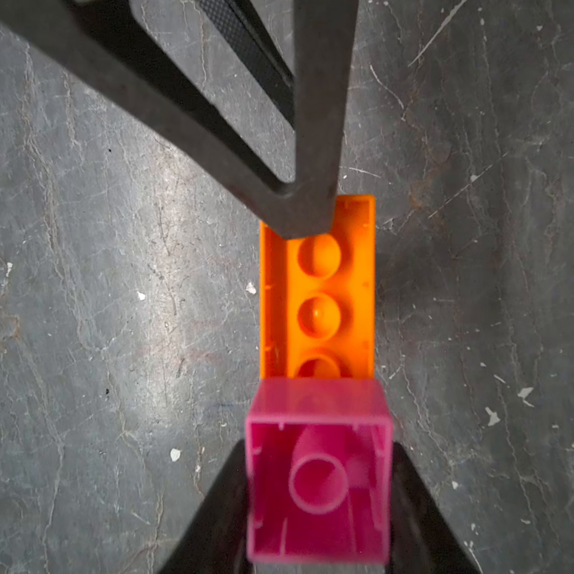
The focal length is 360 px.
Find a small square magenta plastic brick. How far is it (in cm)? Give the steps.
Location: (320, 428)
Endpoints: (246, 470), (390, 470)
Apparent size = 390 - 246 = 144 px
Physical size ~ 3.1 cm
Distance = focal length * physical size / apparent size = 360 * 3.1 / 144 = 7.8 cm
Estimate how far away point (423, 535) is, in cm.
6.3
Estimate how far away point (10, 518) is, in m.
0.243
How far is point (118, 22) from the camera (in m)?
0.069
